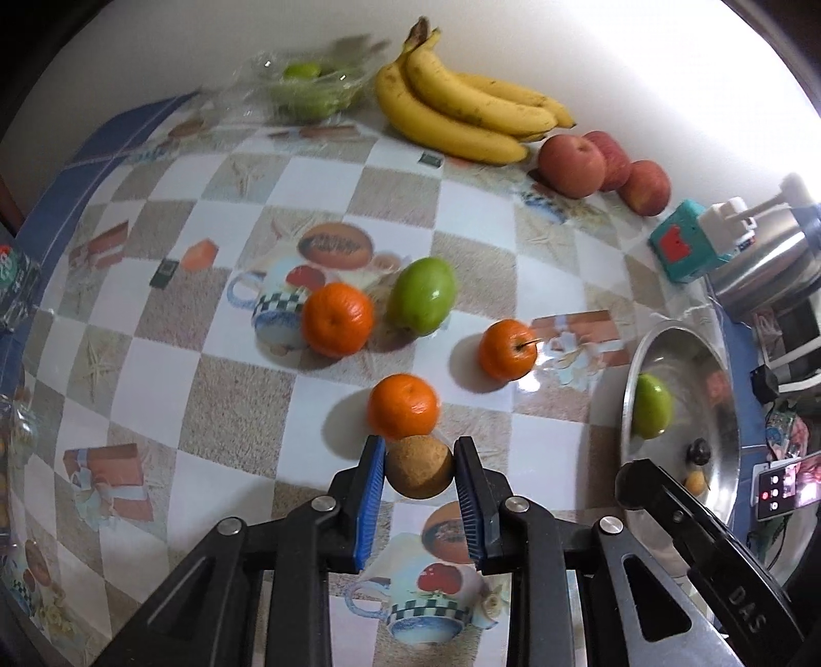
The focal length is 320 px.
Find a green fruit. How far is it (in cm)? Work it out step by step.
Position in the image: (423, 295)
Edge pixels: (396, 281), (450, 308)
Size in the image = sqrt((450 - 396)^2 + (308 - 281)^2) = 60 px
Physical size: about 3.3 cm
Depth = focal length * physical size / size in the image = 320 * 3.3 / 60 = 17.6 cm
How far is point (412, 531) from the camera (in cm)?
15.9
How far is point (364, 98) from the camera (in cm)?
25.3
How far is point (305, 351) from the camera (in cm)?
17.9
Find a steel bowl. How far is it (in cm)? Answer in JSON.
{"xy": [673, 353], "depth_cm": 22.9}
